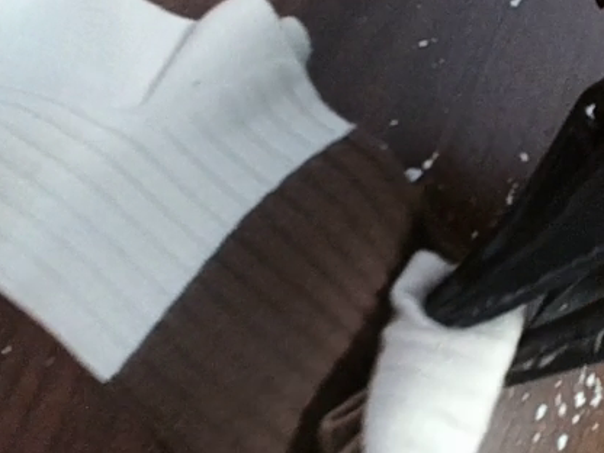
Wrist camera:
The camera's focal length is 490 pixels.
[request] The spot at pixel (439, 400) is it farther from camera than the spot at pixel (309, 282)? Write 1 for yes and 0 for no.
[reply] 0
[request] The spot at pixel (280, 119) is it farther from camera than the spot at pixel (555, 10)? Write 1 for yes and 0 for no.
[reply] 0
[request] Determine the distance from the spot at pixel (39, 10) to the brown cuff at pixel (247, 318). (Unit: centimetres)
[reply] ~10.1 centimetres
